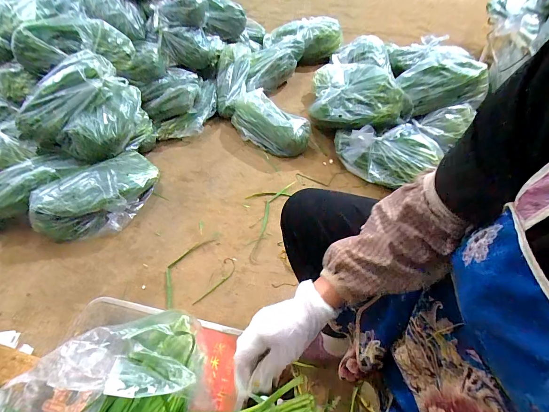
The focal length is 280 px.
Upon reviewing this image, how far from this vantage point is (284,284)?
2.640 feet

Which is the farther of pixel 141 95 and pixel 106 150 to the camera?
pixel 141 95

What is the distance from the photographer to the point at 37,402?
418 mm

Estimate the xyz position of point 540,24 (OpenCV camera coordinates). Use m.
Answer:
(0.979, -0.666, 1.024)

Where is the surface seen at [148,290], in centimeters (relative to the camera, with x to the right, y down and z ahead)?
(-35.6, 24.0, 78.7)

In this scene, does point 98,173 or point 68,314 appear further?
point 98,173

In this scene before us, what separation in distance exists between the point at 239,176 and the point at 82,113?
0.60m

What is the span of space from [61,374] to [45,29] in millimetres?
1369

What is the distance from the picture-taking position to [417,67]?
115.4 cm

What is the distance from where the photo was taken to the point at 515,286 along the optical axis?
21.8cm

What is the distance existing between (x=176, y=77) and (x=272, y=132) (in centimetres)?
53.7

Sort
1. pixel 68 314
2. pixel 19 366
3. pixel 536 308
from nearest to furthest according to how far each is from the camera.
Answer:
pixel 536 308, pixel 19 366, pixel 68 314

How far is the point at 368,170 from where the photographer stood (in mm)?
1052

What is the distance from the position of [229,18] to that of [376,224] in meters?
1.58

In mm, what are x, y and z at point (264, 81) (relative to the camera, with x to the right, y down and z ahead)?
(-54, -700, 1562)

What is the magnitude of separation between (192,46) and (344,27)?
109.3 cm

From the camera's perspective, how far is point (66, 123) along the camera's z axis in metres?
1.00

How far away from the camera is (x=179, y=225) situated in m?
0.96

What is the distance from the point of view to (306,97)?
151.1 cm

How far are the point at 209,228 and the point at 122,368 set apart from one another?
61.9 cm

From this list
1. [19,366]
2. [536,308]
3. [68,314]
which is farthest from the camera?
[68,314]

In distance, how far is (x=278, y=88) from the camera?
1.72 m
